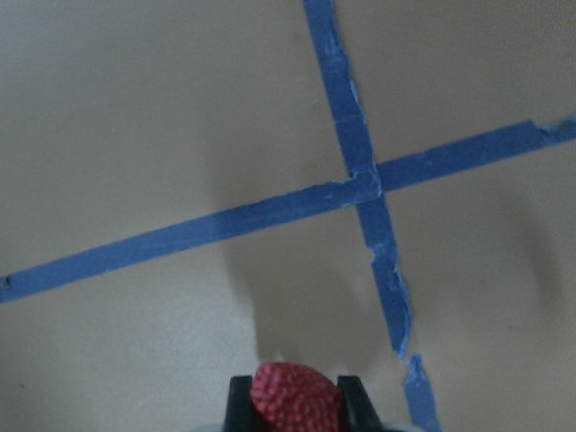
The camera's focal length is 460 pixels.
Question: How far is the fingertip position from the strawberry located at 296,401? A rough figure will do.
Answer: around 1in

